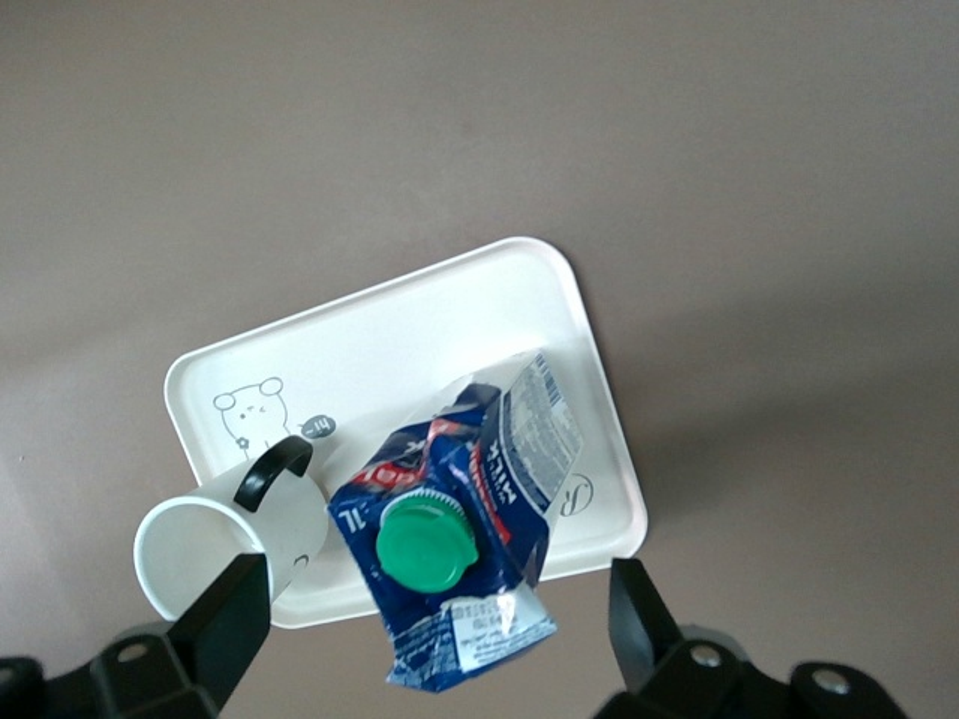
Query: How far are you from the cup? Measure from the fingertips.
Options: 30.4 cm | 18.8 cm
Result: 30.4 cm
